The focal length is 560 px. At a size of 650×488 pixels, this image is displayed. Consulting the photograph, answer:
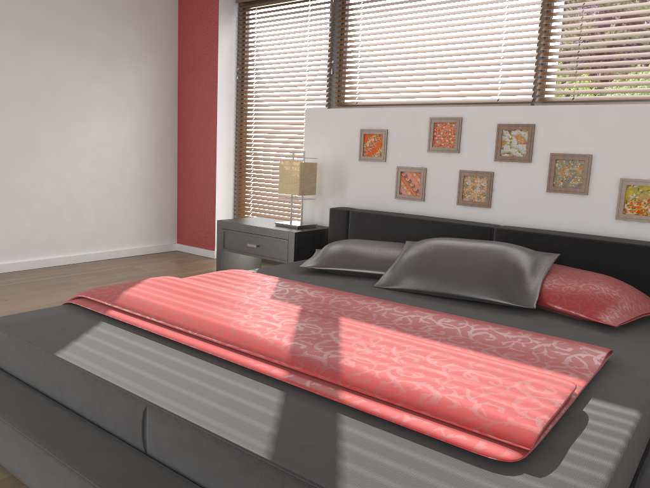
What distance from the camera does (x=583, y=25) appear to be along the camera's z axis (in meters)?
3.00

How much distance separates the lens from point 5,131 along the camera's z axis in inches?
148

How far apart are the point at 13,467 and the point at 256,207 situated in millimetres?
3295

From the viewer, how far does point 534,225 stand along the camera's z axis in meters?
2.99

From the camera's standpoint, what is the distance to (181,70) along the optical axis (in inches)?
187

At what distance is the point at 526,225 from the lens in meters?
3.01

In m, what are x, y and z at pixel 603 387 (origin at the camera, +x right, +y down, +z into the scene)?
(0.76, 0.39, 1.53)

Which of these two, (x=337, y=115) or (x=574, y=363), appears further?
(x=337, y=115)

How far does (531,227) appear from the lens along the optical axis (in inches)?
118

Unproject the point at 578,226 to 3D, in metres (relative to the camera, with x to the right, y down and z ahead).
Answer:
(1.29, -0.09, 2.86)

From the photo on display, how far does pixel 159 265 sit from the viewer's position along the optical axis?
431cm

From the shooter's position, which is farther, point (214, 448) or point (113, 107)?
point (113, 107)

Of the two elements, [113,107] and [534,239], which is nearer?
[534,239]

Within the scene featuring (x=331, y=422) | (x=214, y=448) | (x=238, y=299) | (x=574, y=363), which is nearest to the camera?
(x=214, y=448)

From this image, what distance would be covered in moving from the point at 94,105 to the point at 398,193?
7.94 ft

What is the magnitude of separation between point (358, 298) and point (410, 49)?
2161 mm

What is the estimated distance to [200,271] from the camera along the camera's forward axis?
418 centimetres

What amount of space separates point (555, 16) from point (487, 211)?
115cm

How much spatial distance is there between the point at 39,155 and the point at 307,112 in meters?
1.91

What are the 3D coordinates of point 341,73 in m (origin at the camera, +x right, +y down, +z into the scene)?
(0.12, -1.20, 3.97)

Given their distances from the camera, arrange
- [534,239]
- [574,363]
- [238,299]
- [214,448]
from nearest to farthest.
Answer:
[214,448], [574,363], [238,299], [534,239]

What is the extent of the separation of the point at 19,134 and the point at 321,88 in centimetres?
211

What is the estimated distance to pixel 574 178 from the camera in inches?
112
